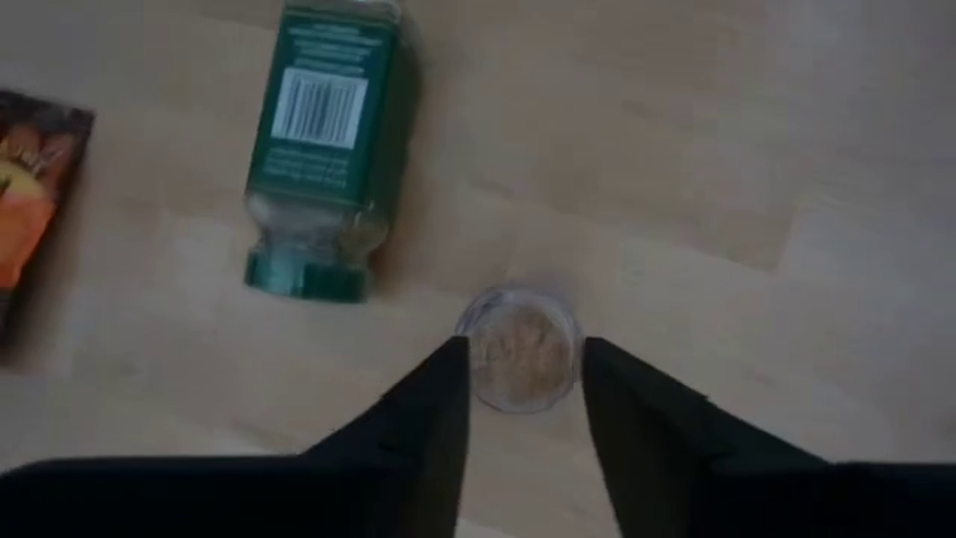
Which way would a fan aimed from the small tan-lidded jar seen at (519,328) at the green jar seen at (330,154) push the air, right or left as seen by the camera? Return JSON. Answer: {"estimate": "left"}
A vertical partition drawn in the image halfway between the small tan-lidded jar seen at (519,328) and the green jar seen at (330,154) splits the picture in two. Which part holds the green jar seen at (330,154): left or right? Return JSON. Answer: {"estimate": "left"}
